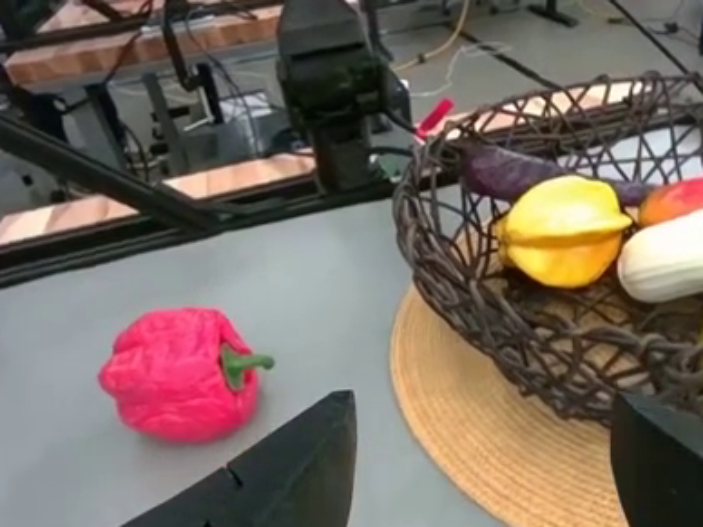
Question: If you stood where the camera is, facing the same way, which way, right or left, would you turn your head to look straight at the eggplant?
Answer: Right

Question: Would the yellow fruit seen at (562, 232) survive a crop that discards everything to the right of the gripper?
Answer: No

